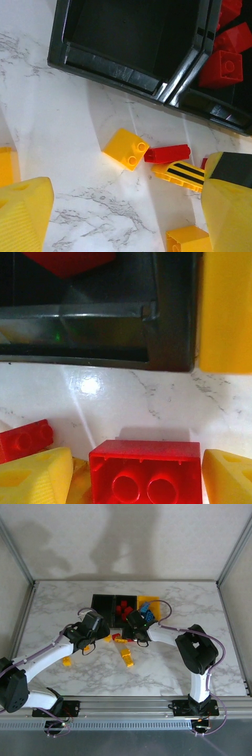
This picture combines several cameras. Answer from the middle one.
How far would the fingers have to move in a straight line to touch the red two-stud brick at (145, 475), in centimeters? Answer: 0.8 centimeters
